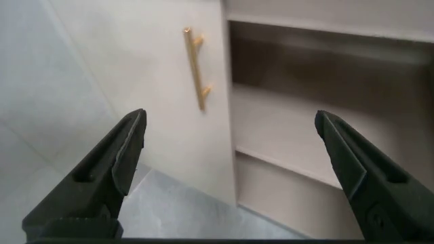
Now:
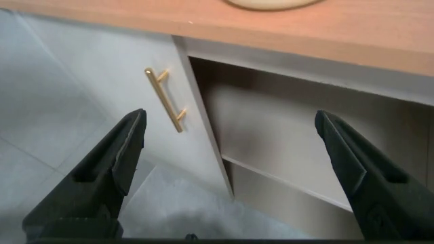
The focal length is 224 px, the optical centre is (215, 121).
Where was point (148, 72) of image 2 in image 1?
[185, 31]
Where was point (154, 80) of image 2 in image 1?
[190, 41]
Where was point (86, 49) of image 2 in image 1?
[109, 20]
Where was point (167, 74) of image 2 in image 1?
[201, 41]
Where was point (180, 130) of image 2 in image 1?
[202, 107]
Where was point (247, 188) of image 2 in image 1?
[252, 192]
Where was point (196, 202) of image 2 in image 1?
[193, 209]
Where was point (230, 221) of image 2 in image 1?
[230, 229]
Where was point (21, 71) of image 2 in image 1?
[28, 45]
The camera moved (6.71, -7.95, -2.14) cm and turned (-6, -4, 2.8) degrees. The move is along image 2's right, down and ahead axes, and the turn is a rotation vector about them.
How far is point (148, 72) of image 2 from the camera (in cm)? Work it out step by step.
Same point in image 1: (185, 31)
Lens distortion: small
Without the rotation = (185, 31) rotated by (6, 4, -2.8) degrees = (195, 5)
Shift in y = 5 - 72 = -67 px
Pixels from centre = 5 - 121 = -116 px
Depth = (focal length * move down - pixels from centre * move ahead) / shift = (224 * (-7.95) - (-116) * (-2.14)) / (-67) = (-1780.8 - 248.24) / (-67) = -2029.04 / (-67) = 30.3 cm
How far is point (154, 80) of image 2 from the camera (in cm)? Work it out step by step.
Same point in image 1: (190, 41)
Lens distortion: small
Without the rotation = (190, 41) rotated by (6, 4, -2.8) degrees = (200, 15)
Shift in y = 15 - 80 = -65 px
Pixels from centre = 15 - 121 = -106 px
Depth = (focal length * move down - pixels from centre * move ahead) / shift = (224 * (-7.95) - (-106) * (-2.14)) / (-65) = (-1780.8 - 226.84) / (-65) = -2007.64 / (-65) = 30.9 cm
